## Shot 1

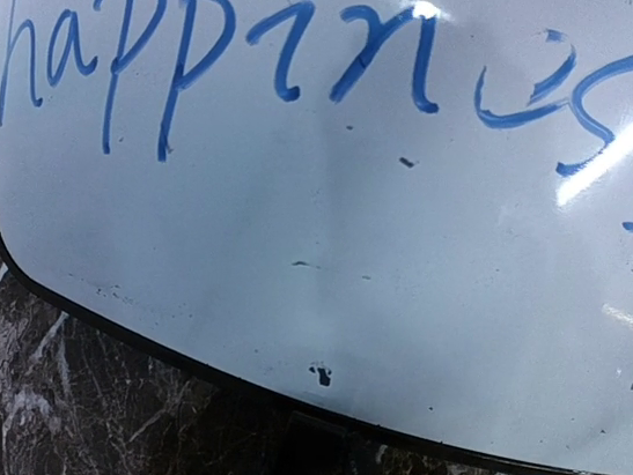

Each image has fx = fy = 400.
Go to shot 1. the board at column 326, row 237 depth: 75 millimetres
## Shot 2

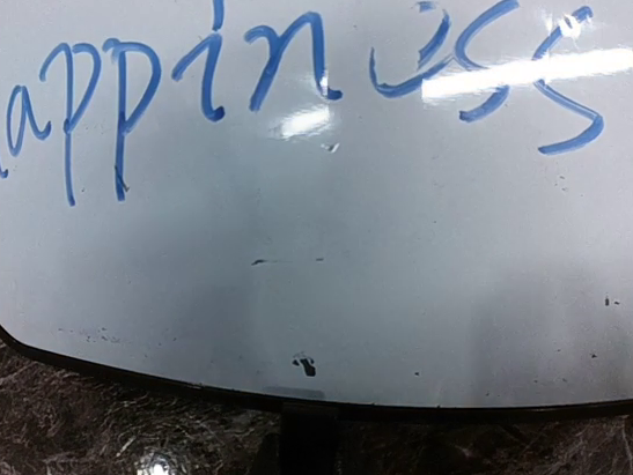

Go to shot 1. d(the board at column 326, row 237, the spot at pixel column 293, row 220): 7 millimetres
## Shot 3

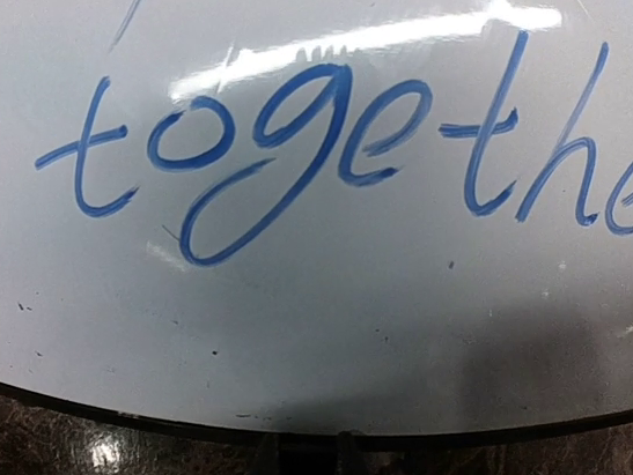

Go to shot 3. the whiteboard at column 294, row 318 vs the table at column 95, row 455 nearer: The whiteboard
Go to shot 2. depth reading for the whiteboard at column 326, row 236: 83 millimetres
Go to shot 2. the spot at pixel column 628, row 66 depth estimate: 69 millimetres
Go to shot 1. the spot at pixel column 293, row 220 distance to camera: 75 millimetres
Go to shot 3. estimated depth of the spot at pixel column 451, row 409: 92 millimetres
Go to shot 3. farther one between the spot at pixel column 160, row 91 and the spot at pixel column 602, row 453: The spot at pixel column 602, row 453
